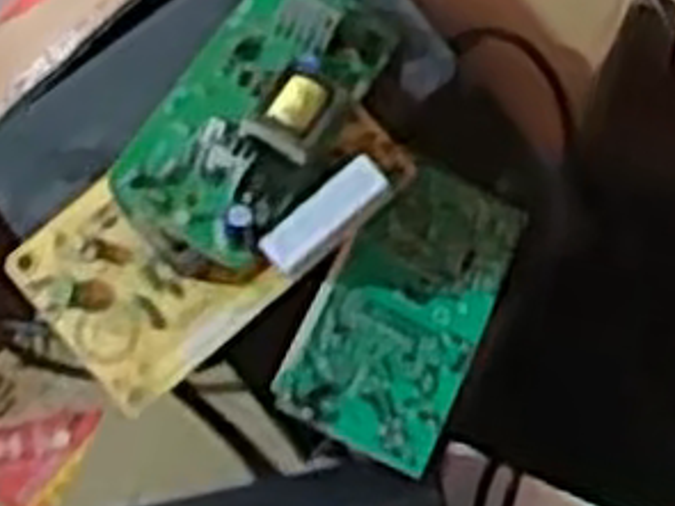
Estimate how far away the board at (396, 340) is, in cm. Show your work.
Edges: (465, 181), (341, 444)
Physical span: about 12.1 cm
Span in pixels = sqrt((465 - 341)^2 + (444 - 181)^2) = 291 px
Focal length: about 1620 px
Distance from the camera = focal length * physical span / span in pixels = 1620 * 12.1 / 291 = 67.4 cm
